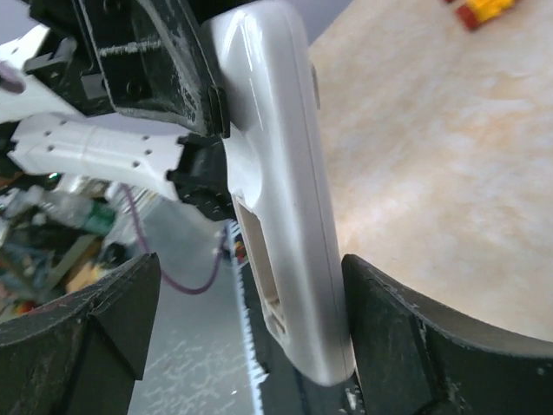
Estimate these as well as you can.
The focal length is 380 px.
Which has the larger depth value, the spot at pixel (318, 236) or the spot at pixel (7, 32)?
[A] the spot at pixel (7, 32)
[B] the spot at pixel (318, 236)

[A] the spot at pixel (7, 32)

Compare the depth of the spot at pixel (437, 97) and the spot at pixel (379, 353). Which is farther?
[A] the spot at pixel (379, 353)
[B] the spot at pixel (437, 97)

[B] the spot at pixel (437, 97)

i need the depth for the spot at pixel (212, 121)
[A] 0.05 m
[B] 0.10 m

[B] 0.10 m

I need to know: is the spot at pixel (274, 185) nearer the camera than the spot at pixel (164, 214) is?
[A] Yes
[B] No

[A] Yes

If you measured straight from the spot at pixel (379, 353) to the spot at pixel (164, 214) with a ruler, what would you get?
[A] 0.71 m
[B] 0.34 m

[A] 0.71 m

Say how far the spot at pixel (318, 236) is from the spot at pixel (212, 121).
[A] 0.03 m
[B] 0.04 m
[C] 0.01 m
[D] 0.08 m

[B] 0.04 m

